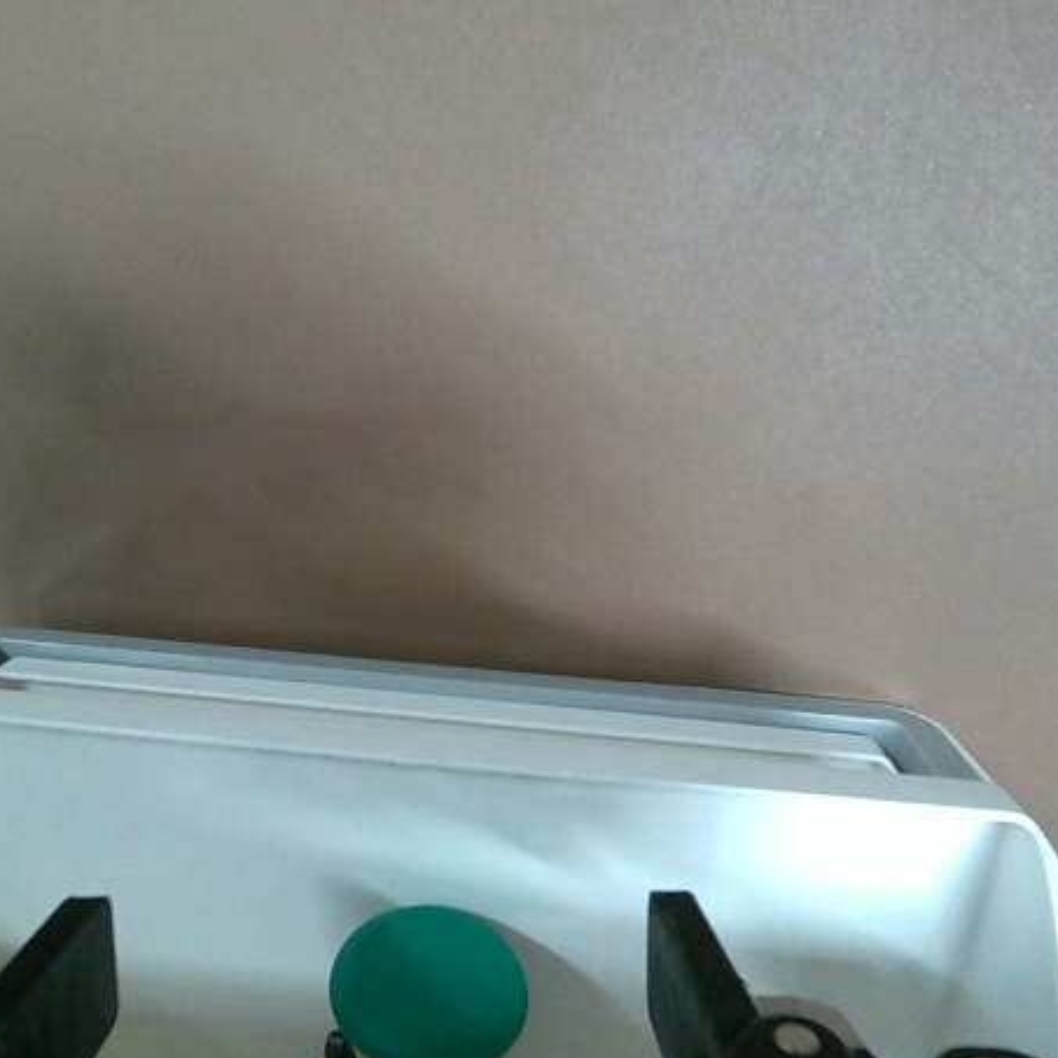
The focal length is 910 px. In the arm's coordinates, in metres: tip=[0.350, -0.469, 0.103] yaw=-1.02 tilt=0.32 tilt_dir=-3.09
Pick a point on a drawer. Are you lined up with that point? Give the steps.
Drawer: pixel (393, 818)
Spot straight below the gripper: (406, 849)
Gap right in the image: about -0.002 m
Gap up in the image: about 0.007 m
Image right, in the arm's axes = (cos(yaw), sin(yaw)) = (cos(-1.02), sin(-1.02)) = (0.523, -0.852)
Image up, in the arm's axes = (-sin(yaw), cos(yaw)) = (0.852, 0.523)
Move = gap right * image right + gap up * image up = -0.002 * (0.523, -0.852) + 0.007 * (0.852, 0.523) = (0.005, 0.005) m
New position = tip + move = (0.350, -0.469) + (0.005, 0.005) = (0.355, -0.464) m
Distance to move = sqrt(0.005^2 + 0.005^2) = 0.007 m
Lined up (within 0.02 m)? 0.007 < 0.02, so yes
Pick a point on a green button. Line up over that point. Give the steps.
Green button: pixel (430, 993)
Spot straight below the gripper: (406, 849)
Gap right in the image: about 0.008 m
Gap up in the image: about -0.017 m
Image right, in the arm's axes = (cos(yaw), sin(yaw)) = (cos(-1.02), sin(-1.02)) = (0.523, -0.852)
Image up, in the arm's axes = (-sin(yaw), cos(yaw)) = (0.852, 0.523)
Move = gap right * image right + gap up * image up = 0.008 * (0.523, -0.852) + (-0.017) * (0.852, 0.523) = (-0.010, -0.016) m
New position = tip + move = (0.350, -0.469) + (-0.010, -0.016) = (0.340, -0.485) m
Distance to move = sqrt((-0.010)^2 + (-0.016)^2) = 0.019 m
Lined up before the move (within 0.02 m)? 0.019 < 0.02, so yes
